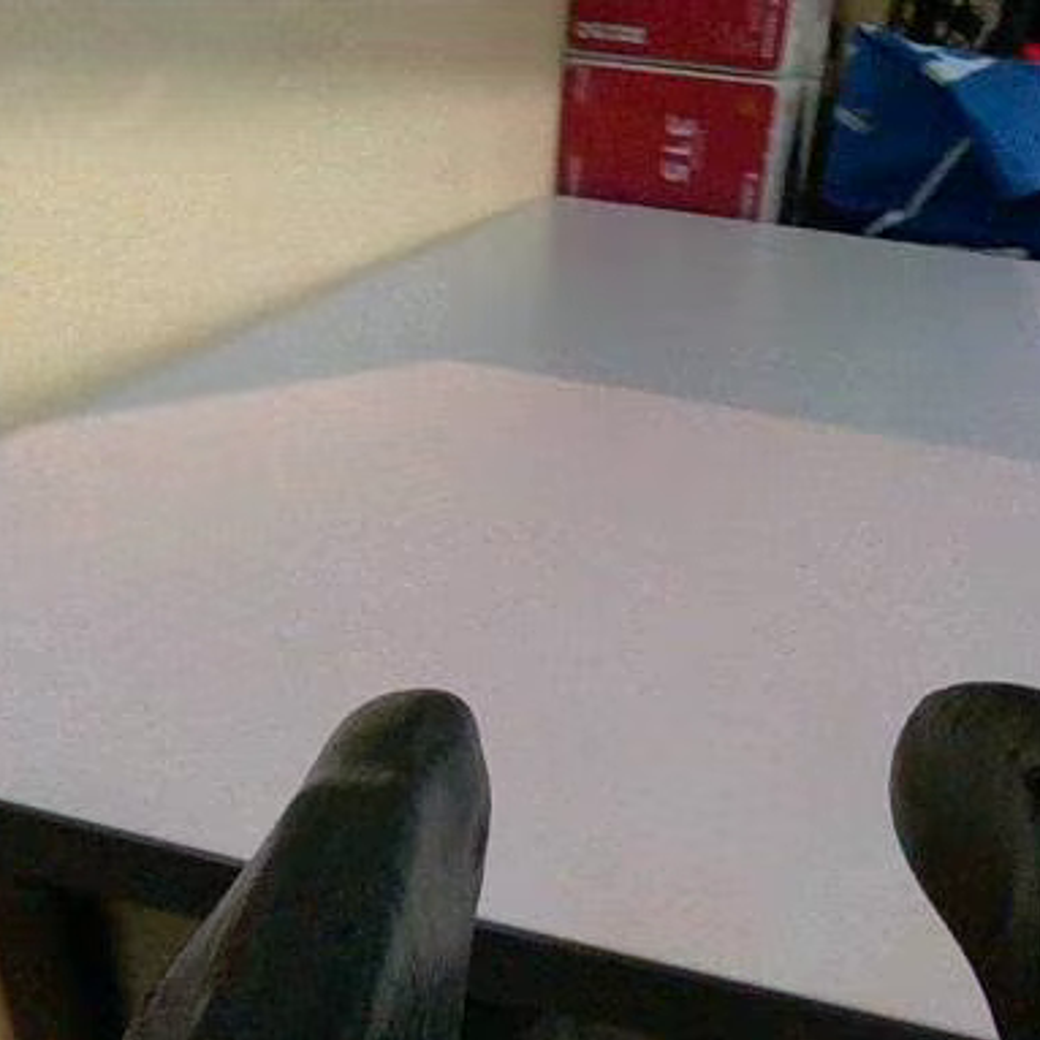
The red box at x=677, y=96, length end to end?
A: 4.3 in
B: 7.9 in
B
